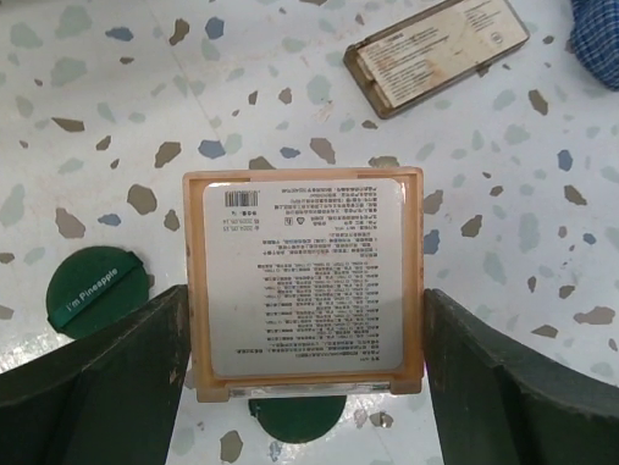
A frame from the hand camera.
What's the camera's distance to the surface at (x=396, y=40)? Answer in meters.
0.308 meters

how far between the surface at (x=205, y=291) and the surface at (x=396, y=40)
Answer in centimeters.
23.2 centimeters

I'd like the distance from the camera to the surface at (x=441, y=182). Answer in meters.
0.306 meters

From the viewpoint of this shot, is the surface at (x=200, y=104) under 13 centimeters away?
no

